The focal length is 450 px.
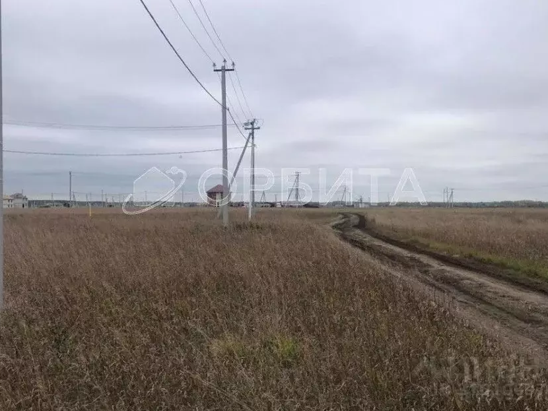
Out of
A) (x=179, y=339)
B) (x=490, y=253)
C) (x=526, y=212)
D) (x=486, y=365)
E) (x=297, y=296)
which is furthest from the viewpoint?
(x=526, y=212)

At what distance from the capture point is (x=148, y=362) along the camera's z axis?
3.92 meters

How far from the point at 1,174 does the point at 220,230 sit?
1360 cm

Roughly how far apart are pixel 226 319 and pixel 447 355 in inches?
91.6

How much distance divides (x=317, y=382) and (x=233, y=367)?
767 mm

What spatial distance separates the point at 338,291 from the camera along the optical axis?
20.9 ft

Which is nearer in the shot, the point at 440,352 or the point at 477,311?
the point at 440,352

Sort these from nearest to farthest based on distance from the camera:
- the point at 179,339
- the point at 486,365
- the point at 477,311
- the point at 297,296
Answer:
the point at 486,365 < the point at 179,339 < the point at 297,296 < the point at 477,311

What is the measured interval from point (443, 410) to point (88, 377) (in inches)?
106

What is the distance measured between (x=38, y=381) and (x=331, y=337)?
101 inches

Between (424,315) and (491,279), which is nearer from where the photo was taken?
(424,315)

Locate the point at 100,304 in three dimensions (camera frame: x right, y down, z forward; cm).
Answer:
(-211, 121, 559)

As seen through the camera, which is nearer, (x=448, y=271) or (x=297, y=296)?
(x=297, y=296)

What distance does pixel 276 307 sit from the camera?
18.1 ft

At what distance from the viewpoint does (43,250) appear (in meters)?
9.40

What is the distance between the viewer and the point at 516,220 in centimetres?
3303

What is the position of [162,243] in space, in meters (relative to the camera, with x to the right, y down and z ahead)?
(-2.68, 0.92, 10.94)

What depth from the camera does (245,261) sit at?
27.7 feet

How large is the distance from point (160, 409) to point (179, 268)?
4475mm

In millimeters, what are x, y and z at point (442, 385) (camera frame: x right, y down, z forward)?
(1249, 1335, 3416)

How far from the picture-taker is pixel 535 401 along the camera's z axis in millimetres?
3096

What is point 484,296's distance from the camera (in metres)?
8.68

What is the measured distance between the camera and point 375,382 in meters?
3.55
